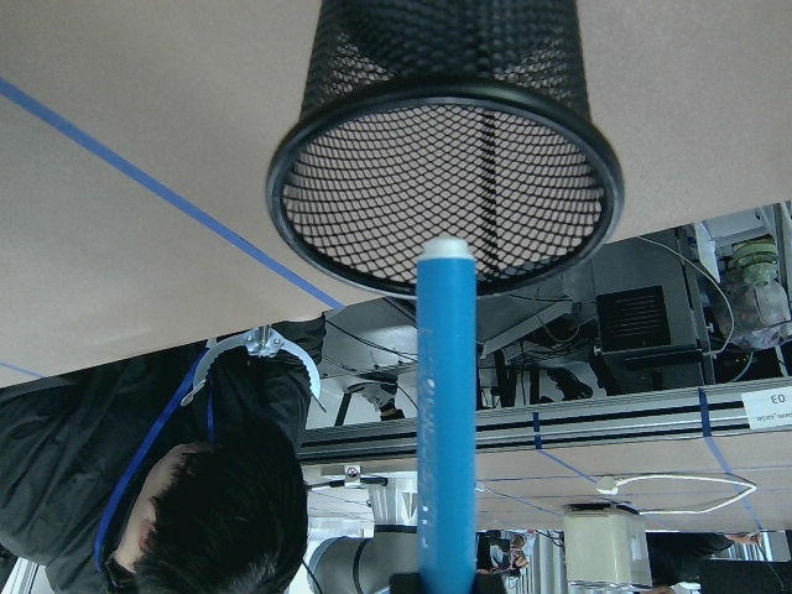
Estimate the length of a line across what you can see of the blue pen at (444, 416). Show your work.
Real span ≈ 1.4 cm
Endpoints: (417, 416), (475, 416)
Span in the image = 475 - 417 = 58 px
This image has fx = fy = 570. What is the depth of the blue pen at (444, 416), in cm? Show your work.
Depth = focal length * real span / span in the image = 570 * 1.4 / 58 = 13.8 cm
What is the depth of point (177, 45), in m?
0.223
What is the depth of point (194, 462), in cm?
77.9
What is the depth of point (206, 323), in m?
0.469
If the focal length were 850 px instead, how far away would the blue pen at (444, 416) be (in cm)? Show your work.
Depth = focal length * real span / span in the image = 850 * 1.4 / 58 = 20.5 cm
